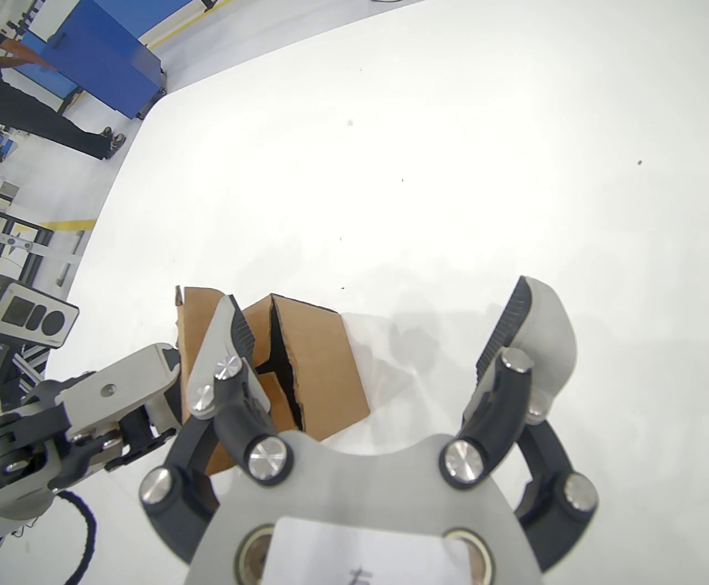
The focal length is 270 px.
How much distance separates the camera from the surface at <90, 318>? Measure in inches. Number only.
14.6
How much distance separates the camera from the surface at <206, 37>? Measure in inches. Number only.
93.9
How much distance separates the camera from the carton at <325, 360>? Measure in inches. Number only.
6.6
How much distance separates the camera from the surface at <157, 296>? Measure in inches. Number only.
12.6
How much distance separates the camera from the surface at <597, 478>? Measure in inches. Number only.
5.3
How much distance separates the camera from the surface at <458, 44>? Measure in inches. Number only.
11.1
